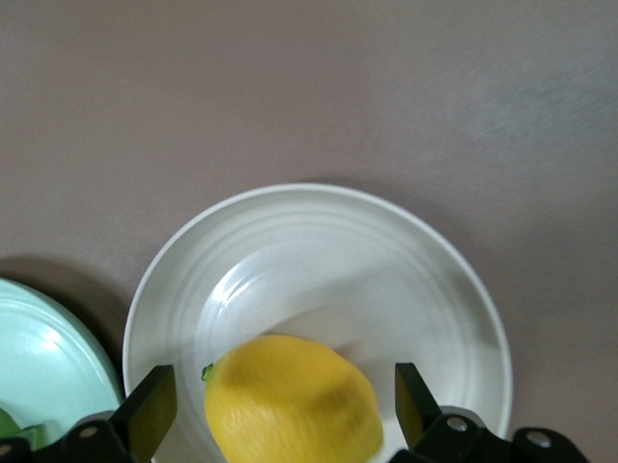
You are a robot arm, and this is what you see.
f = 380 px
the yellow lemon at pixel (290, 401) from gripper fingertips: 1.4 cm
